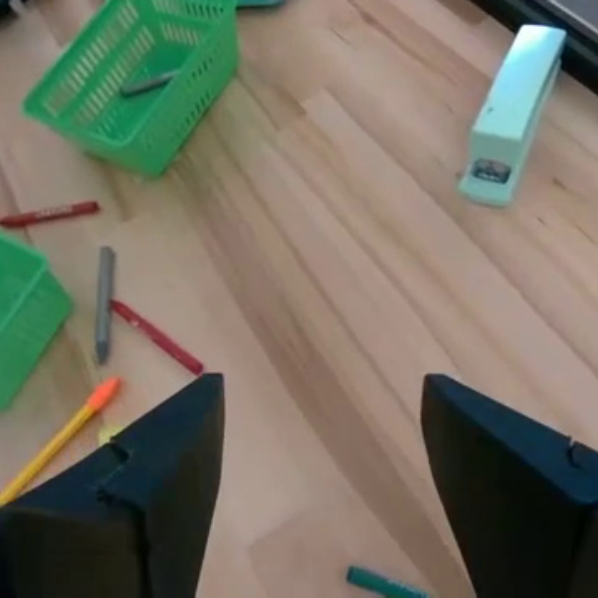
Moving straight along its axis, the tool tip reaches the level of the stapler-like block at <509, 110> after 0.229 meters.
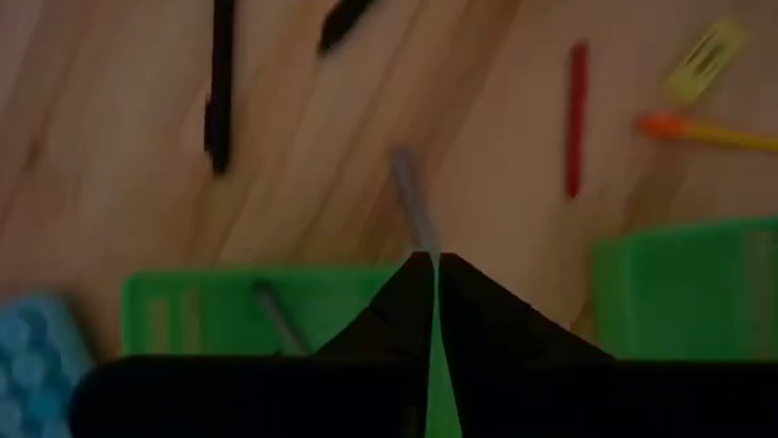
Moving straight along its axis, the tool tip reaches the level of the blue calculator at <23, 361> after 0.077 meters.
